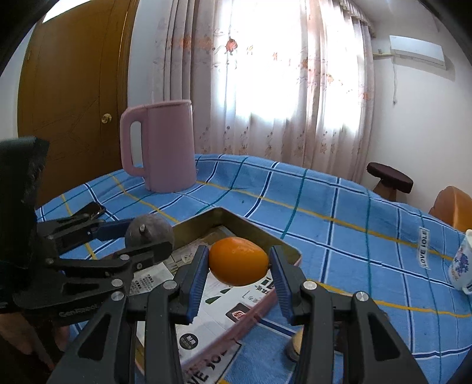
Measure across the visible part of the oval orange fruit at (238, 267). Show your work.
Real size ≈ 3.2 cm
Edge pixels: (238, 237), (238, 286)
Size in pixels = 286 - 237 = 49 px
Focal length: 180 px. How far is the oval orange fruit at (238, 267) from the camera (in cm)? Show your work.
Distance = focal length * real size / size in pixels = 180 * 3.2 / 49 = 11.8 cm
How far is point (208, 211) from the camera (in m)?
0.262
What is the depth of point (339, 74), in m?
1.219
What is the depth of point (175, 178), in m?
0.409
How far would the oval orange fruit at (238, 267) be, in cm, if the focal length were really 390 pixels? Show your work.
Distance = focal length * real size / size in pixels = 390 * 3.2 / 49 = 25.5 cm
